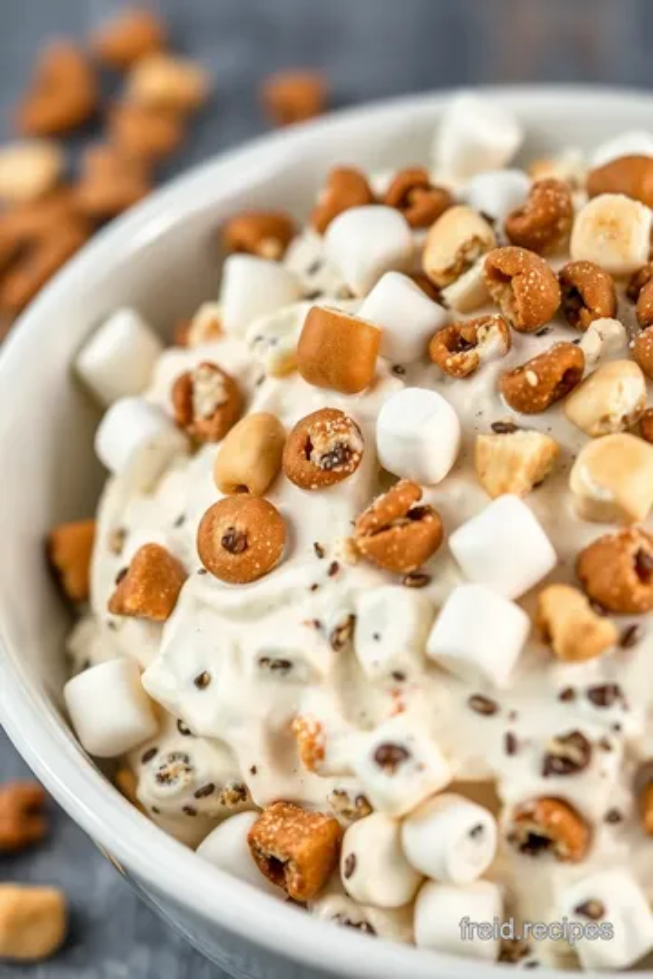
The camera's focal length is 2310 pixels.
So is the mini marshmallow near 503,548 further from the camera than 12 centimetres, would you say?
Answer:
yes
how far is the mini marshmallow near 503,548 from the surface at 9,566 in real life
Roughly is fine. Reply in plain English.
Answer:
Somewhere around 8 centimetres.
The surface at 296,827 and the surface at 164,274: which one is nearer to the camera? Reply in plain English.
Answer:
the surface at 296,827
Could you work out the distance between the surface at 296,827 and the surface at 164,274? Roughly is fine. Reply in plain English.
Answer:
The distance is about 11 centimetres.
